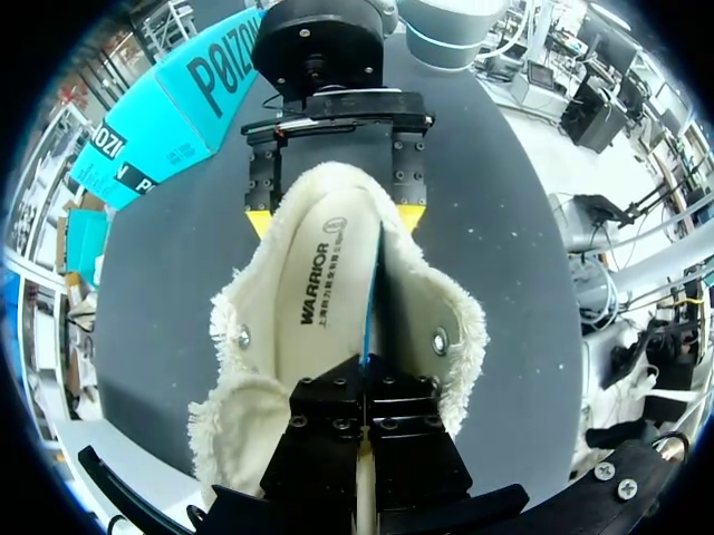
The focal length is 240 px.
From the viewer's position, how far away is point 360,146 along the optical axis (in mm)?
208

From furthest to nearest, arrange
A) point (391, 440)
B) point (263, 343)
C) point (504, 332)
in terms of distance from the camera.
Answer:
point (504, 332), point (263, 343), point (391, 440)

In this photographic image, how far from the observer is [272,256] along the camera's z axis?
12.1 cm

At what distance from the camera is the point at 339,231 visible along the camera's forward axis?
132mm

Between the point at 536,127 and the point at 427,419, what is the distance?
2071mm

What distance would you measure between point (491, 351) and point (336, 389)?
131 mm

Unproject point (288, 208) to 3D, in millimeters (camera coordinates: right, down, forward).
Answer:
(-46, -40, 136)

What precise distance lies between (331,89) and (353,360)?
0.16 metres

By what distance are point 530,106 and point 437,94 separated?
1.72 m

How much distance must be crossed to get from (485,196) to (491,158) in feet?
0.19

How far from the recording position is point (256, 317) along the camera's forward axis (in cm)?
10.1

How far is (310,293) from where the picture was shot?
121mm

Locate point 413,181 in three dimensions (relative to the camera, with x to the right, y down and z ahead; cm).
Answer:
(3.2, -6.0, 14.2)

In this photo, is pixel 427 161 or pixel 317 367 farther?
pixel 427 161

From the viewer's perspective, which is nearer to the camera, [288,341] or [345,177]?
[288,341]

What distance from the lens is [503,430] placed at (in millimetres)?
133

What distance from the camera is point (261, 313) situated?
106 millimetres

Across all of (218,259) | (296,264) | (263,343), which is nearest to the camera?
(263,343)

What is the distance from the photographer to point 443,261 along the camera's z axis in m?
0.17

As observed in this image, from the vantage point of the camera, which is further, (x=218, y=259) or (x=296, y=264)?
(x=218, y=259)

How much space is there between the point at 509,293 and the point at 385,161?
0.522 ft

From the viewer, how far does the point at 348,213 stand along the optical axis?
13.5 cm

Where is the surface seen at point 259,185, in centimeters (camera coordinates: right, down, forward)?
(-7.1, -6.1, 14.3)
